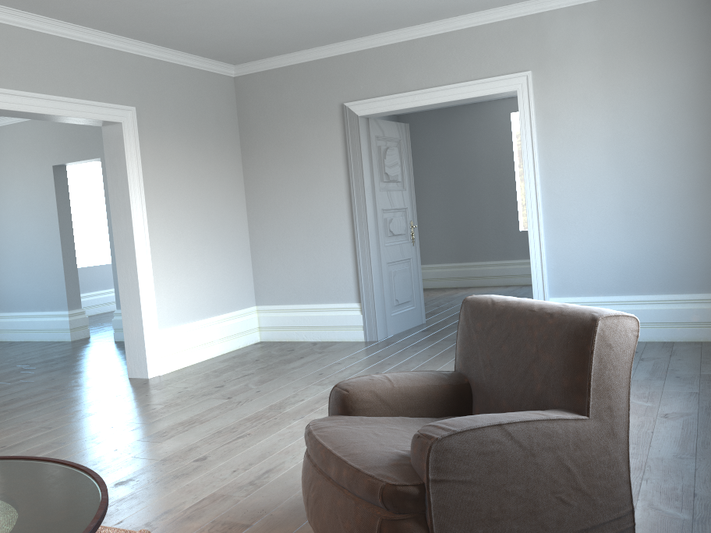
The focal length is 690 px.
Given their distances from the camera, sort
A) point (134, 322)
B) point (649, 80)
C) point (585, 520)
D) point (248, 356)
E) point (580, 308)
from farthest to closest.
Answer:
1. point (248, 356)
2. point (134, 322)
3. point (649, 80)
4. point (580, 308)
5. point (585, 520)

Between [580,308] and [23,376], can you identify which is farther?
[23,376]

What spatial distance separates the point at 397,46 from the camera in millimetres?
6030

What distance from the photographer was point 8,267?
8683mm

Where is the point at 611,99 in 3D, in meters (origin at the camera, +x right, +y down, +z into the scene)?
(1.98, -1.29, 5.27)

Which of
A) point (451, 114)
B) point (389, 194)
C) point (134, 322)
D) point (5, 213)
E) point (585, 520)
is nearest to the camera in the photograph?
point (585, 520)

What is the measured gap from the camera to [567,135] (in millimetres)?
5445

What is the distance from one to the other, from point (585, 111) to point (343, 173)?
7.24 feet

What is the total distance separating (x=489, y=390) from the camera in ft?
8.09

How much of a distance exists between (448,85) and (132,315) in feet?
10.6

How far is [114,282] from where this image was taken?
25.8 feet

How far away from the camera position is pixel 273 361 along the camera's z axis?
5897 millimetres

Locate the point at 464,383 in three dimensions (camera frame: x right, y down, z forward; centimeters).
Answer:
(41, 44, 261)

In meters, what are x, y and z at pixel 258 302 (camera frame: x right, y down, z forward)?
(-0.98, 0.36, 6.99)

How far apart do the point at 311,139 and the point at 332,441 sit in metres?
4.69

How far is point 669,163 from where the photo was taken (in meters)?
5.13

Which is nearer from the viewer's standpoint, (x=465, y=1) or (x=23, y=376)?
(x=465, y=1)

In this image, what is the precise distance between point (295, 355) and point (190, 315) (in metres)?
1.00

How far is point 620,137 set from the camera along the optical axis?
5.27 m

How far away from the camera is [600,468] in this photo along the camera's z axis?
2.04m

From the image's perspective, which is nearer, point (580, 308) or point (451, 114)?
point (580, 308)

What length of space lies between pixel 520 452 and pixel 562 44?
4.30 meters

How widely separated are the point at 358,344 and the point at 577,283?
2001mm
